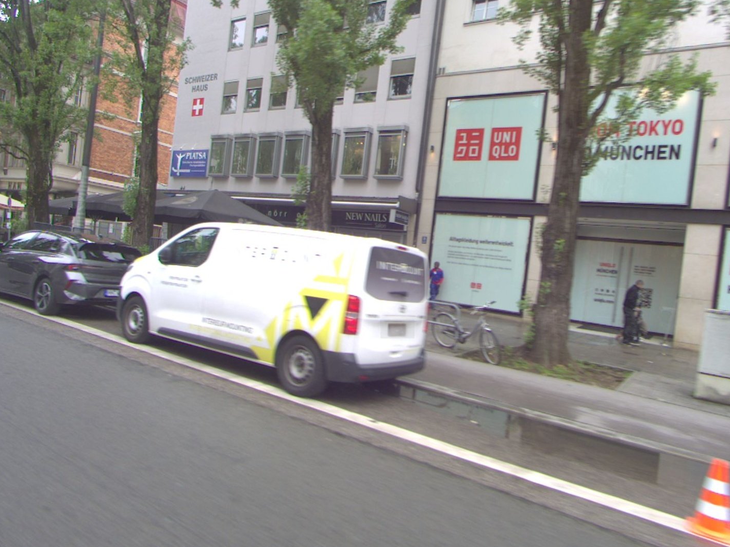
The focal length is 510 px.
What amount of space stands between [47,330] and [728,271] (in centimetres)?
1568

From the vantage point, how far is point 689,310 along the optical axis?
13.8 meters

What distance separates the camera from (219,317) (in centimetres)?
661

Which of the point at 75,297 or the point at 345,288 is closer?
the point at 345,288

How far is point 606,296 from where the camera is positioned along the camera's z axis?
17066 millimetres

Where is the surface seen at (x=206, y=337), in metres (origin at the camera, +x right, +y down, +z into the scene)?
(-2.02, 0.79, 6.69)

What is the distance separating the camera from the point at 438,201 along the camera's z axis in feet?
61.7

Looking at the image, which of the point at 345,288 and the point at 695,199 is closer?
the point at 345,288

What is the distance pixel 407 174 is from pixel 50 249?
508 inches

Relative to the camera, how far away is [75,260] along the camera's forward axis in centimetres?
906

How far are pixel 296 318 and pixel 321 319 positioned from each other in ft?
1.26

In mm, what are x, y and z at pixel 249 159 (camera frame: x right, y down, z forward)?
(-5385, -5161, 24511)

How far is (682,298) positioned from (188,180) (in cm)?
2358

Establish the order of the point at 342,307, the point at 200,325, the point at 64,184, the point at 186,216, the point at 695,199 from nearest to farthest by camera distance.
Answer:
the point at 342,307 < the point at 200,325 < the point at 695,199 < the point at 186,216 < the point at 64,184

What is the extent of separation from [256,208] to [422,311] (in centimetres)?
1855

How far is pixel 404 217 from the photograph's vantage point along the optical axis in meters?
18.7

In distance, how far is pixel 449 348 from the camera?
10043 mm

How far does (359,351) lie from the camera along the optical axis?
558 cm

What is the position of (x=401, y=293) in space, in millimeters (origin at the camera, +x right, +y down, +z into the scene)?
(450, 238, 6090)

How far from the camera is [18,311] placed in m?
9.47

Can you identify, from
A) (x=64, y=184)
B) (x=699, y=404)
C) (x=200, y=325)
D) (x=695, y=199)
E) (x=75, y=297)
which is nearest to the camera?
(x=200, y=325)

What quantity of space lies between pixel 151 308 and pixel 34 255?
11.5 feet

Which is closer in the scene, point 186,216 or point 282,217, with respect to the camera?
point 186,216
